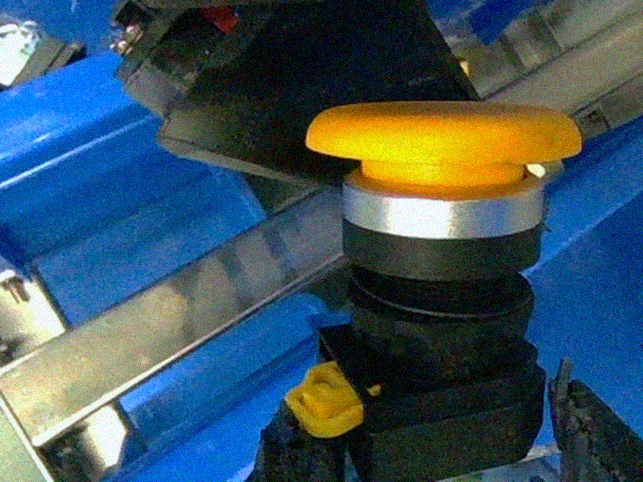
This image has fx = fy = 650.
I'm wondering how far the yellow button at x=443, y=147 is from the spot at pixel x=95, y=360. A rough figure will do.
Measured point to point, the spot at pixel x=95, y=360 and the yellow button at x=443, y=147 are 232 millimeters apart.
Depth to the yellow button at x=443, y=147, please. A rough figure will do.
The yellow button at x=443, y=147 appears at a camera distance of 76 millimeters.
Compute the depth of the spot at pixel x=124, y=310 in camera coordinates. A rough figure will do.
The camera's distance to the spot at pixel x=124, y=310 comes out to 279 millimeters.
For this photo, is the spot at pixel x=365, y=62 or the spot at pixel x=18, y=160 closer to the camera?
In the depth comparison of the spot at pixel x=365, y=62 and the spot at pixel x=18, y=160, the closer one is the spot at pixel x=365, y=62.
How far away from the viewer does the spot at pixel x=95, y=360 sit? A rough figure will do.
From where the picture was taken, the spot at pixel x=95, y=360 is about 274 millimeters away.
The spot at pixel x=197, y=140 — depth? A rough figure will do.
Judging by eye, the spot at pixel x=197, y=140 is 113 millimeters from the camera.
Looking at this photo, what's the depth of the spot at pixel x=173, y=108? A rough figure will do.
The camera is separated from the spot at pixel x=173, y=108 by 111 millimeters.
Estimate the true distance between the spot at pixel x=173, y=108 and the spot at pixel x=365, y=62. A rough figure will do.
The estimated distance from the spot at pixel x=365, y=62 to the spot at pixel x=173, y=108 is 36 millimeters.
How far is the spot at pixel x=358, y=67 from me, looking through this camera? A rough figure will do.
From the lens, the spot at pixel x=358, y=67 is about 121 millimeters away.
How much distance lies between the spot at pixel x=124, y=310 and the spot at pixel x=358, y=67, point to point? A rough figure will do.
A string stretched from the spot at pixel x=124, y=310 to the spot at pixel x=358, y=67 would measure 191 millimeters.
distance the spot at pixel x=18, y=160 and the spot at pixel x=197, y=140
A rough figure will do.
Taking depth into account, the spot at pixel x=18, y=160 and the spot at pixel x=197, y=140 are 92 millimeters apart.
